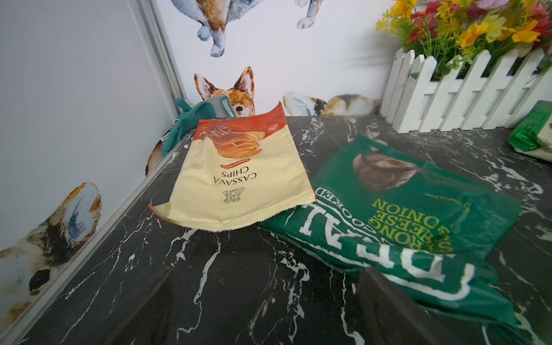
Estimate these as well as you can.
(1) Is the target, the red-lettered kraft CHIPS bag seen at (x=242, y=178), left or right of where the fingers are? Answer in a sentence.
Solution: Compared with the jaws, the red-lettered kraft CHIPS bag seen at (x=242, y=178) is off to the left.
(2) Should the TCP slide left or right to align with the dark green REAL bag seen at (x=397, y=216)? Answer in a sentence.
Solution: Horizontally, the dark green REAL bag seen at (x=397, y=216) is offset from the gripper to the right.
(3) If the gripper moves 4 centimetres in the direction it points, is it still short of the dark green REAL bag seen at (x=397, y=216), or not? (yes/no)
Solution: Yes
(4) How far ahead, along the approach direction, is the red-lettered kraft CHIPS bag seen at (x=242, y=178) from the gripper fingers? Answer in a sentence.
Solution: Counting only the direction the gripper points, the red-lettered kraft CHIPS bag seen at (x=242, y=178) is ahead of the jaw tips by 18.4 centimetres.
